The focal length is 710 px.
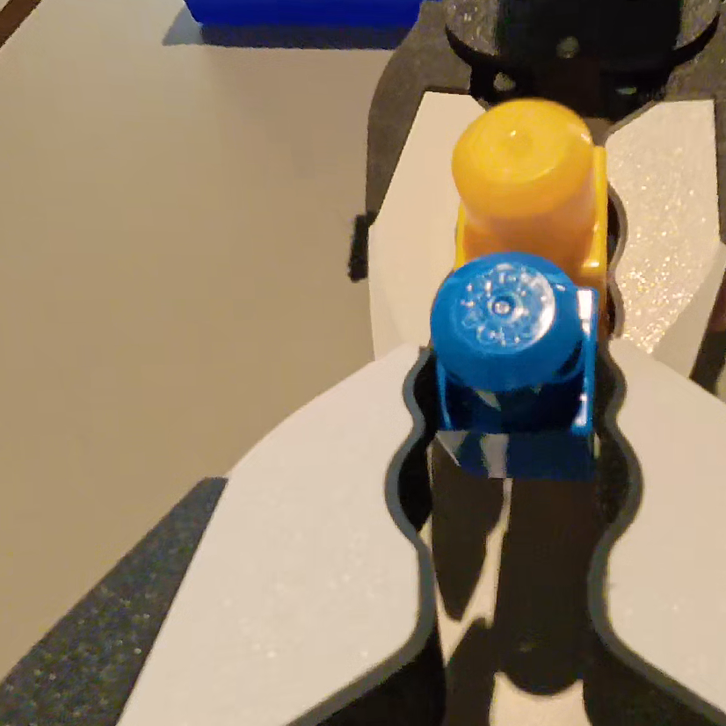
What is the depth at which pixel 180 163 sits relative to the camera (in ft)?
1.244

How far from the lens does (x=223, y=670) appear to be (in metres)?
0.072

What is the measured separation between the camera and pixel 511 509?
0.762 ft

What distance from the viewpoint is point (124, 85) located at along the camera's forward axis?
1.408 ft

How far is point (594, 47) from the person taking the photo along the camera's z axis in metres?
0.174

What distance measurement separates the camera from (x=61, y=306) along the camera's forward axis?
333 mm

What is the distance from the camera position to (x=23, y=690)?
0.074 m
